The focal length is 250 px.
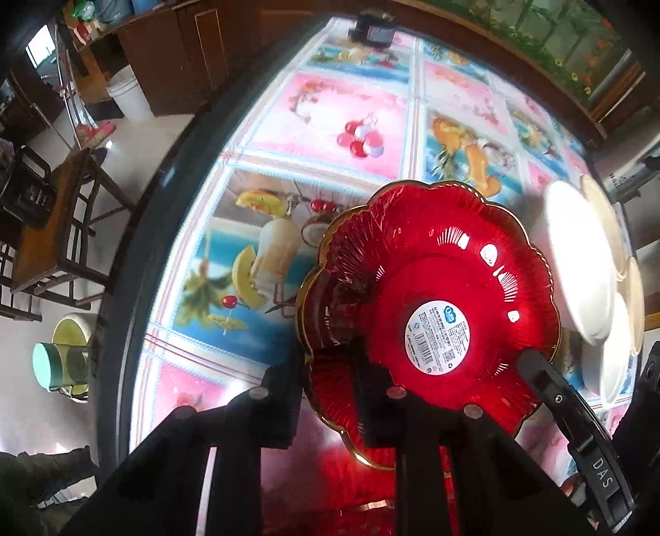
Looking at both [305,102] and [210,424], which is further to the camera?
[305,102]

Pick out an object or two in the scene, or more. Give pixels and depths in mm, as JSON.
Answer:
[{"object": "glossy red plate", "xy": [432, 289], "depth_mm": 145}, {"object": "round white barcode sticker", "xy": [437, 337], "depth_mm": 137}, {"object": "counter", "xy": [330, 106], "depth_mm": 198}]

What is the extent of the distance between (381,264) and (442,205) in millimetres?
54

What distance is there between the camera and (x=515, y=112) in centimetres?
25.1

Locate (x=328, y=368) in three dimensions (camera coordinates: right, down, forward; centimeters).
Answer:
(0.1, 4.0, 10.9)

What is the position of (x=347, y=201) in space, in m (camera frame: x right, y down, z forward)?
(0.014, -0.055, 0.174)

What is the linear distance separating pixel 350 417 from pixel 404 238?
0.339 ft

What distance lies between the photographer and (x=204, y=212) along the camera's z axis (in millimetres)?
162

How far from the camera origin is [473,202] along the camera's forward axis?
13.3 cm

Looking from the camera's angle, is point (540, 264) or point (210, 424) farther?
point (540, 264)

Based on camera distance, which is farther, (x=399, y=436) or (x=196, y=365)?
(x=196, y=365)

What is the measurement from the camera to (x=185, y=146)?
174 millimetres

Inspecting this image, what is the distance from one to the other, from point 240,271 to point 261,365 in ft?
0.197

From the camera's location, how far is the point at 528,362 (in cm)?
11.1

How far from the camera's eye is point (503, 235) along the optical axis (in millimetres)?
135

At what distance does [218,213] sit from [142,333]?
0.100 metres

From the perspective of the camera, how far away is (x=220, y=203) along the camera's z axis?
165 mm

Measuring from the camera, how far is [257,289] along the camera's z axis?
154mm
